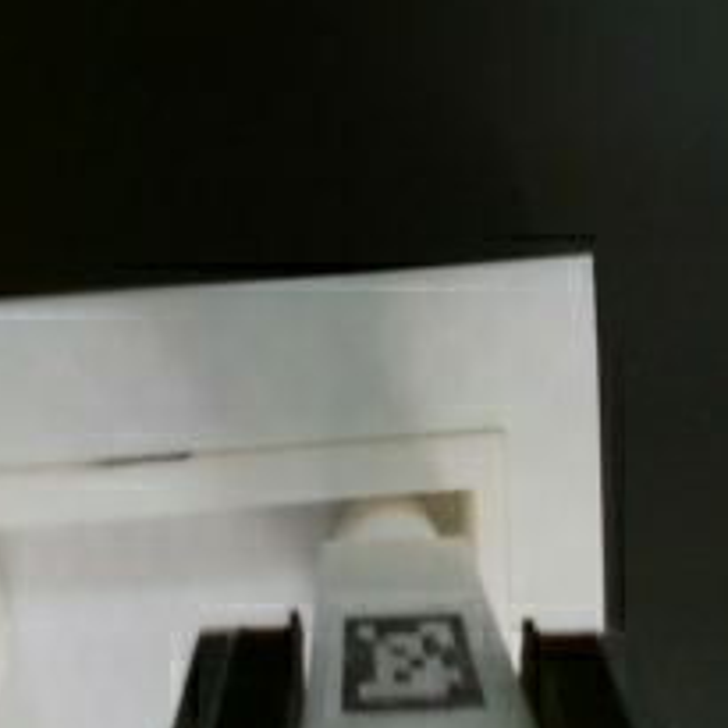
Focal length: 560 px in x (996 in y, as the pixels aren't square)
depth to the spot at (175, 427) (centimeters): 12.1
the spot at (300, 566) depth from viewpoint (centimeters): 14.9
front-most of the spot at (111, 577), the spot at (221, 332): spot at (221, 332)
